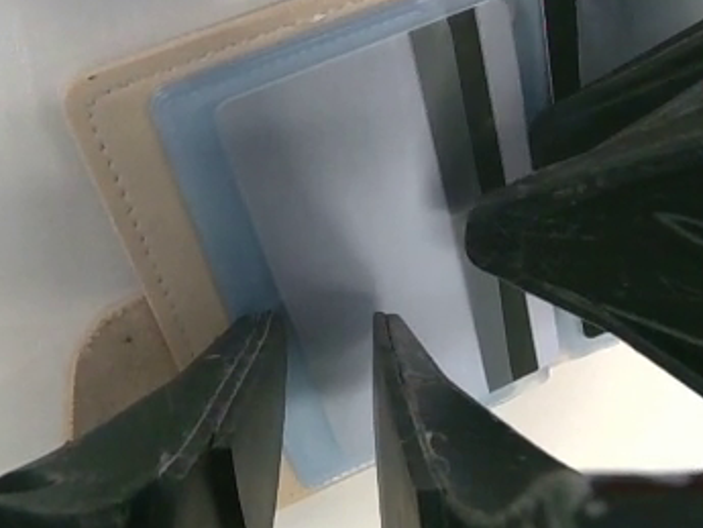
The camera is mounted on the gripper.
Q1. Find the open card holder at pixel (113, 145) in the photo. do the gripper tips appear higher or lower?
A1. Lower.

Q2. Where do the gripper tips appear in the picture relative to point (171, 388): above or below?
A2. Above.

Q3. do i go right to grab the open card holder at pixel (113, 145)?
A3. No.

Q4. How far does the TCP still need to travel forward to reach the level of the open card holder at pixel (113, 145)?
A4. 1.0 centimetres.

